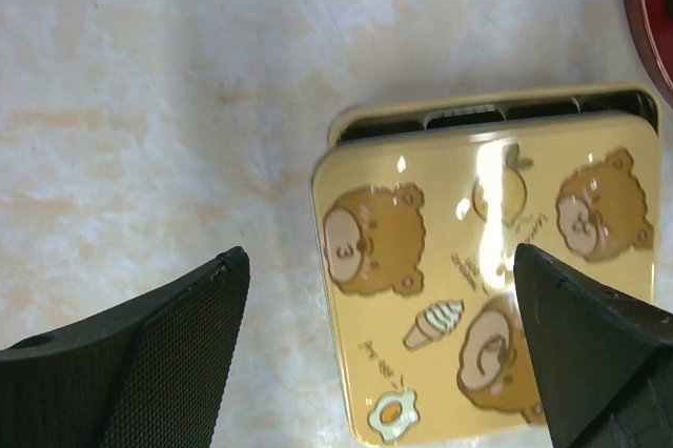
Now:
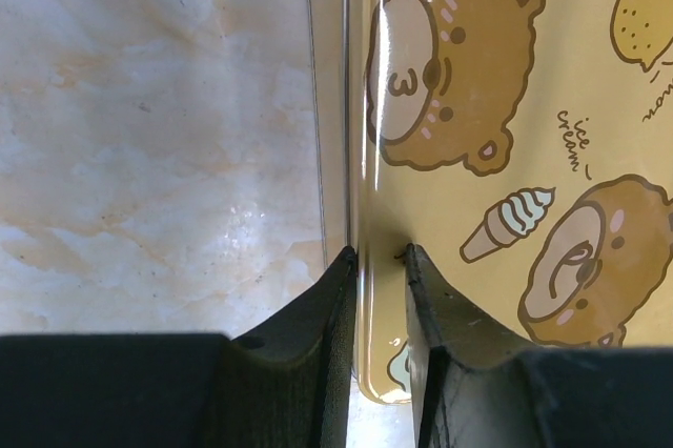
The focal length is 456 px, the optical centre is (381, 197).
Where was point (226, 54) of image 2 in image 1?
[288, 200]
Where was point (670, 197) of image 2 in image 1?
hidden
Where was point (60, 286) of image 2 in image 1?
hidden
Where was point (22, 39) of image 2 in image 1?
[182, 201]
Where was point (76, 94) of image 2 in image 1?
[206, 228]
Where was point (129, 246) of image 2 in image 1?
hidden
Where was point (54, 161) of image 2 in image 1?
[193, 265]
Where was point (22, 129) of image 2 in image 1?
[179, 248]
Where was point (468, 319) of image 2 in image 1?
on the gripper
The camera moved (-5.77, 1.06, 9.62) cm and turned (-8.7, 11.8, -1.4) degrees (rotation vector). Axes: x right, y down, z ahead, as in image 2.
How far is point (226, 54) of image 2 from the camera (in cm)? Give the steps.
Same point in image 1: (288, 200)
Lens distortion: small
Without the rotation = (288, 200) rotated by (8.7, -11.8, 1.4) degrees = (183, 124)
Parallax in y = 124 - 54 = 70 px
Pixels from centre = 124 - 197 = -73 px
Depth = (focal length * move down - pixels from centre * move ahead) / parallax = (456 * 1.06 - (-73) * 9.62) / 70 = (483.36 - (-702.26)) / 70 = 1185.62 / 70 = 16.9 cm
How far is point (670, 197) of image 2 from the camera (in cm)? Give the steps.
Same point in image 1: hidden, so can't triangulate
Depth: about 17.5 cm
